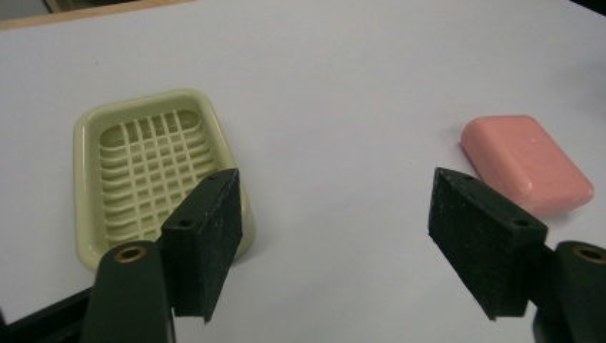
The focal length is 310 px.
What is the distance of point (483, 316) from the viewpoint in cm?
16.9

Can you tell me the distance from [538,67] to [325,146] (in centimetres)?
26.3

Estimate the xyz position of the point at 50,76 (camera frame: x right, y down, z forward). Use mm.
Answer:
(-220, -83, 268)

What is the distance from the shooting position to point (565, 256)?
63 mm

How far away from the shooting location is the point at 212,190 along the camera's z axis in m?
0.09

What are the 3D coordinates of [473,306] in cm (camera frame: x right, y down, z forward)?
(9.5, 7.5, 17.2)

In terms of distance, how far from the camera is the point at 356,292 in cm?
17.3

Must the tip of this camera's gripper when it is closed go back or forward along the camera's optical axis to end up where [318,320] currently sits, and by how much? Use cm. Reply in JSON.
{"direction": "forward", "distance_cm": 5.0}

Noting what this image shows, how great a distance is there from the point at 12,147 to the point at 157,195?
12.8 cm

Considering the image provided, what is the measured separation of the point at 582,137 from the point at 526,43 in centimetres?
15.4

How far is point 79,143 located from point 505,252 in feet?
0.71

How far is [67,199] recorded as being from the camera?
0.20 meters

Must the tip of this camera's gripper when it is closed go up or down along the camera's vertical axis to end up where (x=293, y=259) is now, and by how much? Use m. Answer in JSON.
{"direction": "down", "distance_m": 0.044}

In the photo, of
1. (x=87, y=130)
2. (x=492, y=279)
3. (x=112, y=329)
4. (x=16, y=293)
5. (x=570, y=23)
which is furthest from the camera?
(x=570, y=23)

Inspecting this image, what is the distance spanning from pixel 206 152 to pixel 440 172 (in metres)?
0.16

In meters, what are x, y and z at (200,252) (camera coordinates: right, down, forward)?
(-0.023, 0.018, 0.069)

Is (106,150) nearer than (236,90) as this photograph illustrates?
Yes

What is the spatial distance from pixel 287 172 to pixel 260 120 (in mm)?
56

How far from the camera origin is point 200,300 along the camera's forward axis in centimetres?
7.0

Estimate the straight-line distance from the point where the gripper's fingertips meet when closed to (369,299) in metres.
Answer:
0.09

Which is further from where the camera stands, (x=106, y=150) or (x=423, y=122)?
(x=423, y=122)

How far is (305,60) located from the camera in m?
0.31

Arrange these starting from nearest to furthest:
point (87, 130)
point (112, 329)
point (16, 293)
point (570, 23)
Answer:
point (112, 329) < point (16, 293) < point (87, 130) < point (570, 23)

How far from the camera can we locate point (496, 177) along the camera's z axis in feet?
0.68

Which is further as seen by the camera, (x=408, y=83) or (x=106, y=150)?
(x=408, y=83)

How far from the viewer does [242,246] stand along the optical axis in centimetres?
17.6

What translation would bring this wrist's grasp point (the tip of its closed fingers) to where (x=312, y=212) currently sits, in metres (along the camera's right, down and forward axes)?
(-0.004, 0.019, 0.089)
